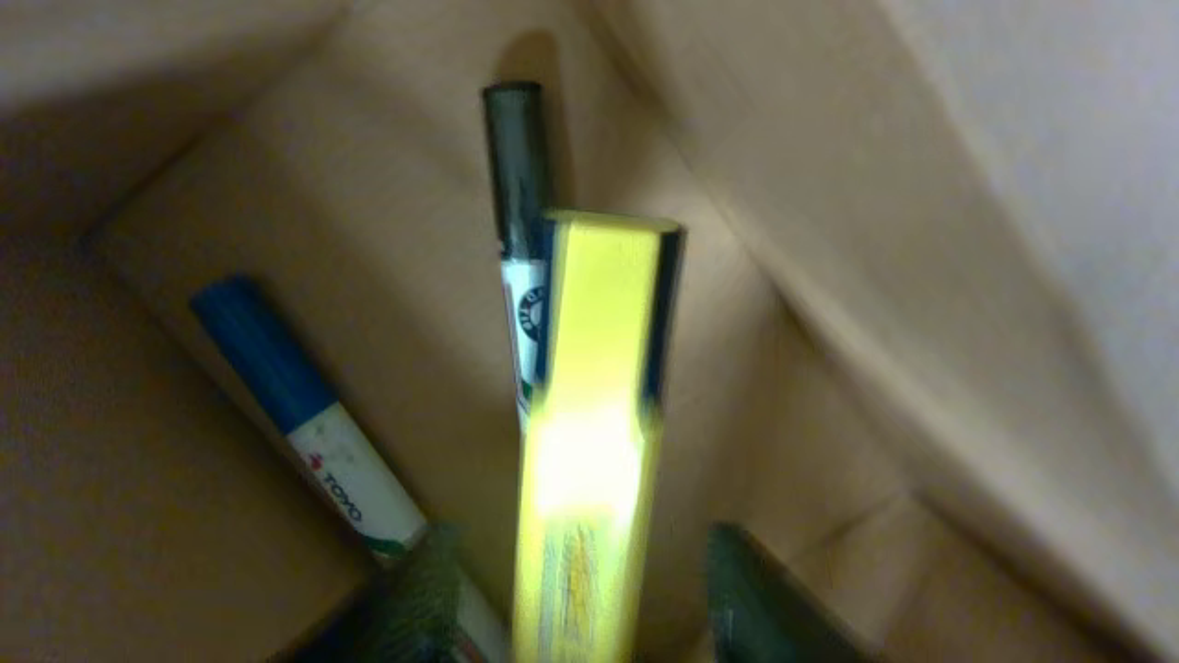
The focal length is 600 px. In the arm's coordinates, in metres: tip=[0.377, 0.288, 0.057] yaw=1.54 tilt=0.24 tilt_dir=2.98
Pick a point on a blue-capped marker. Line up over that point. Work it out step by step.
Blue-capped marker: at (255, 341)
Going straight down, the gripper lands at: (576, 415)
Error right in the image ≈ -0.077 m
Error up in the image ≈ 0.022 m
Image right, in the arm's axes = (cos(yaw), sin(yaw)) = (cos(1.54), sin(1.54)) = (0.031, 1.000)
Image up, in the arm's axes = (-sin(yaw), cos(yaw)) = (-1.000, 0.031)
Move = error right × image right + error up × image up = -0.077 × (0.031, 1.000) + 0.022 × (-1.000, 0.031) = (-0.024, -0.076) m
Target = tip + move = (0.377, 0.288) + (-0.024, -0.076) = (0.353, 0.212) m
Distance to move = √((-0.024)² + (-0.076)²) = 0.080 m
Lined up already (within 0.02 m)? 0.080 ≥ 0.02, so no
